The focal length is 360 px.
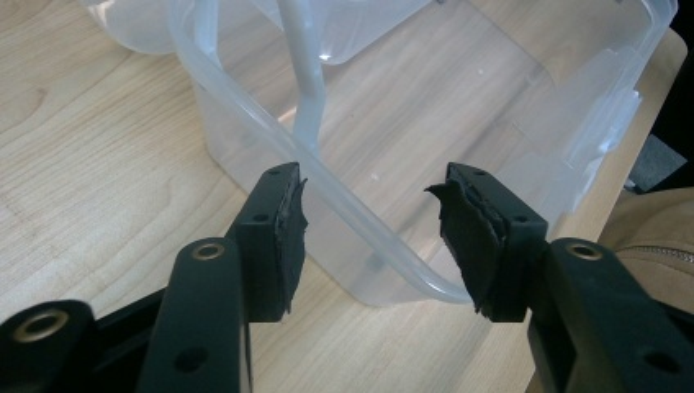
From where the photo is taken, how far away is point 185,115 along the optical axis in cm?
23.8

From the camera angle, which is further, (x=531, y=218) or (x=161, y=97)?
(x=161, y=97)

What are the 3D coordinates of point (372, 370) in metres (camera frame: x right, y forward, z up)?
(0.015, 0.212, -0.104)

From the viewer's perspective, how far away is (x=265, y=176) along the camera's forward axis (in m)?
0.102

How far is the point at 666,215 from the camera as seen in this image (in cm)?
29.5

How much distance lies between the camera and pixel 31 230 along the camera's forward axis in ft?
0.629

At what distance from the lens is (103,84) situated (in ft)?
0.757

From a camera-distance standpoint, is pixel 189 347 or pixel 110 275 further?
pixel 110 275

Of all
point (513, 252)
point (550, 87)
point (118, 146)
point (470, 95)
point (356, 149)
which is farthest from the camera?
point (550, 87)

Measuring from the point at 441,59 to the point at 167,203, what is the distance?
0.839 ft

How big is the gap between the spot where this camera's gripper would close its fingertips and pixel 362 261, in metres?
0.085

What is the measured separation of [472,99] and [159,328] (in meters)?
0.313

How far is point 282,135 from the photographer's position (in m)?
0.133

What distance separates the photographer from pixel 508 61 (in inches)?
13.61

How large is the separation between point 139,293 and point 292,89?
169mm

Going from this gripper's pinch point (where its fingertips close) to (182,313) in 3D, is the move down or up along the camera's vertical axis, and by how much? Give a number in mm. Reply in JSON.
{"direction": "down", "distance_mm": 24}

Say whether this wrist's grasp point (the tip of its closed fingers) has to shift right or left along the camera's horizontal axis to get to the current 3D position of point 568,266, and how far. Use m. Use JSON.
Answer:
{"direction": "right", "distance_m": 0.038}

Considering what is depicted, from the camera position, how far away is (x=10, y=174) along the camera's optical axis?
199mm

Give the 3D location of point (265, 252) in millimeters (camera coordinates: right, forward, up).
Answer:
(-18, 80, -13)

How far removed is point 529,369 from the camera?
23.8 cm

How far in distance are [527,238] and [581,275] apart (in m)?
0.014

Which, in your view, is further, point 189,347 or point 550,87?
point 550,87

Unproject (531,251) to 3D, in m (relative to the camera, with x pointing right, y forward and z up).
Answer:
(0.041, 0.079, -0.012)

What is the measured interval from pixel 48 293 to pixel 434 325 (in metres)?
0.221

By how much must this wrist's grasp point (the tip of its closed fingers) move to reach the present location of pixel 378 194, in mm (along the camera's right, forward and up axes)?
(18, 147, -3)

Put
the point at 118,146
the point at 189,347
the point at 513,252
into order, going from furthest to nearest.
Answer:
the point at 118,146, the point at 513,252, the point at 189,347

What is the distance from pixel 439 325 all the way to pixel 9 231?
254 mm
